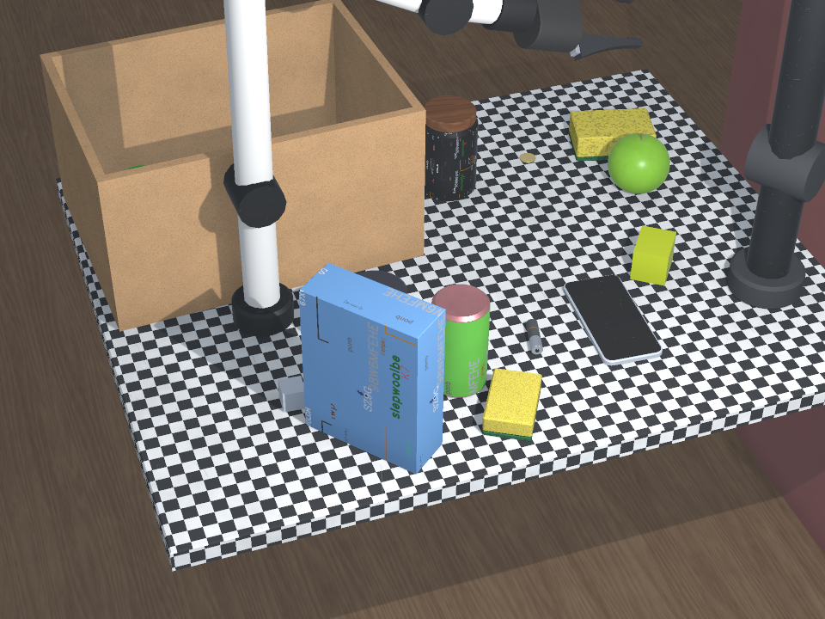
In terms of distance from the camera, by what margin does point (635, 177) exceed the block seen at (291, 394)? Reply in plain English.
Depth difference is 1.0 feet.
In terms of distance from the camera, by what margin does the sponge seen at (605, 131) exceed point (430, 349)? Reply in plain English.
Depth difference is 1.8 feet.
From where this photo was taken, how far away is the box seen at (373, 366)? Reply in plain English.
5.4 feet, roughly.
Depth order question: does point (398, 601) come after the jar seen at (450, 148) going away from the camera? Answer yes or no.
yes
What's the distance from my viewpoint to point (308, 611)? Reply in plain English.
7.8 feet from the camera.
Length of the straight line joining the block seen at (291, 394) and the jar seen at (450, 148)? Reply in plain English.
That's roughly 1.5 feet.
